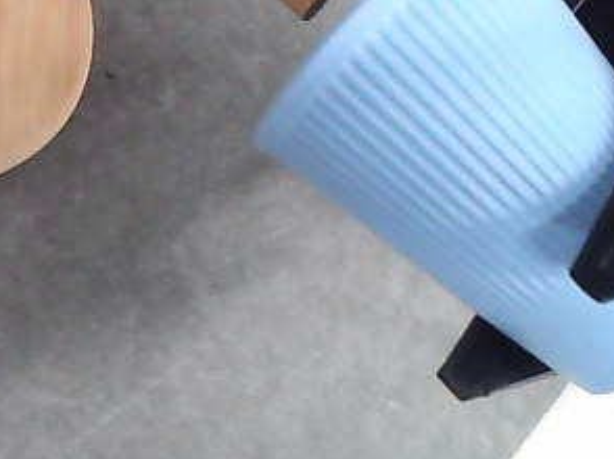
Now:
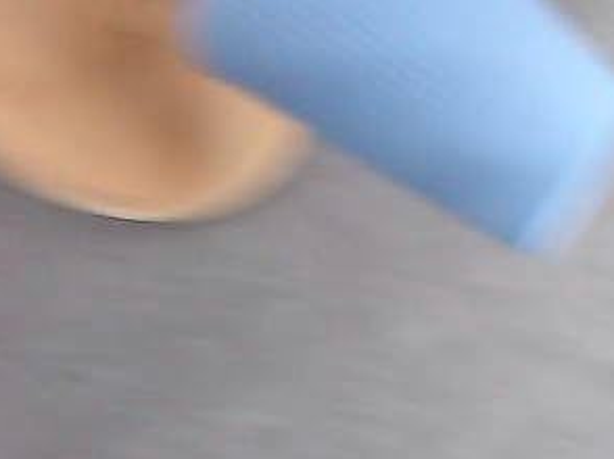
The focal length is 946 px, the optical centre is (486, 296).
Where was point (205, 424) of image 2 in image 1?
out of view
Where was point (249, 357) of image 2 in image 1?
[40, 335]
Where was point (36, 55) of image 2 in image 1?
out of view
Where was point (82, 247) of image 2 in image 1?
out of view
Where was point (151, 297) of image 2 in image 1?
out of view
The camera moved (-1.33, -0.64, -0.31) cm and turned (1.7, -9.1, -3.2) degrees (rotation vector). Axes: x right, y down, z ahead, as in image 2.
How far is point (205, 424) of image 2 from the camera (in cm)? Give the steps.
Match in image 1: out of view, so can't triangulate
Depth ≈ 34.7 cm
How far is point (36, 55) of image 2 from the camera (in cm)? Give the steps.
Match in image 1: out of view, so can't triangulate
Depth ≈ 33.0 cm
